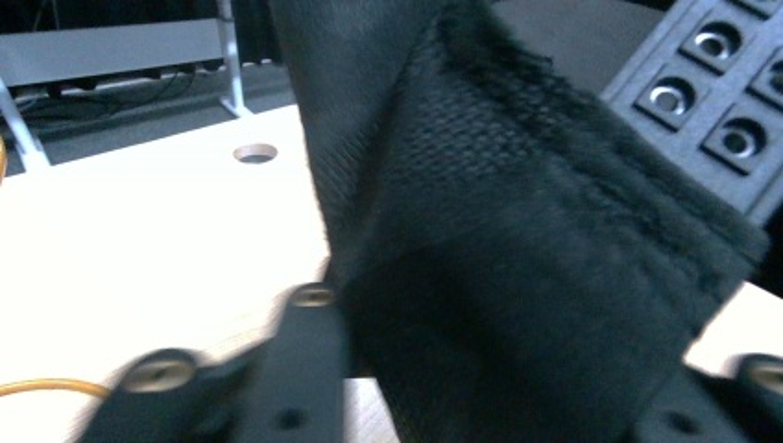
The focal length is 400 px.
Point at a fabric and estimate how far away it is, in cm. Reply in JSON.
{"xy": [540, 263], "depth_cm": 6.3}
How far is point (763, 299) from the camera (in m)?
0.363
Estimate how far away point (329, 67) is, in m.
0.082
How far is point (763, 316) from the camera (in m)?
0.347
